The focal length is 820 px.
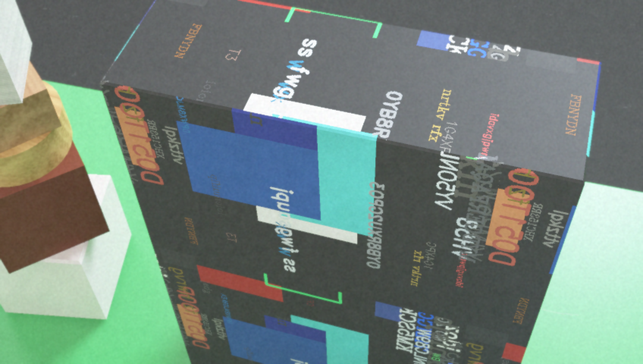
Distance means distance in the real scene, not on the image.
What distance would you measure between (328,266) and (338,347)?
68 mm

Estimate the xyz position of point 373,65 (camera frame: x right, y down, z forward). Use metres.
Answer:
(0.018, -0.041, 0.289)

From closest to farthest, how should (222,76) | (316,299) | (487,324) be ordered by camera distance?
(222,76) < (487,324) < (316,299)

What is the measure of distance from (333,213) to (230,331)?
13.0 cm

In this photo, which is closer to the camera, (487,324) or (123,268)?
(487,324)

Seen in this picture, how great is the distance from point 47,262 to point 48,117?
0.091m

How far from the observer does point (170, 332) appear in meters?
0.471

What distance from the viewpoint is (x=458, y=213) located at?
283mm

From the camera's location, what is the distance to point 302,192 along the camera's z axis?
0.988 ft

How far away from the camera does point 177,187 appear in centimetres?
32.4

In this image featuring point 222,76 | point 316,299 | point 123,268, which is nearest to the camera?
point 222,76

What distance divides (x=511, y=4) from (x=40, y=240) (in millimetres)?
1341

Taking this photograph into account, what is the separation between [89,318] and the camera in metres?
0.477

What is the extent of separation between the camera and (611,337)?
18.20 inches

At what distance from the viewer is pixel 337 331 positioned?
0.375m

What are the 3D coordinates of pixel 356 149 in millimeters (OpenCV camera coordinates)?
(12, -11, 274)

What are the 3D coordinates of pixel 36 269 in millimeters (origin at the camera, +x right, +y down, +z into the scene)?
(-153, 47, 440)

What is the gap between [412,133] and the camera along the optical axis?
268 mm

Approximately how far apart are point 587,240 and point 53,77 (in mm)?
1216

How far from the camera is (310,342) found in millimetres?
391

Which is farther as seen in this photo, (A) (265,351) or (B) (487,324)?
(A) (265,351)

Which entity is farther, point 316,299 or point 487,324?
point 316,299

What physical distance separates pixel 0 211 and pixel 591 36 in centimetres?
135.1
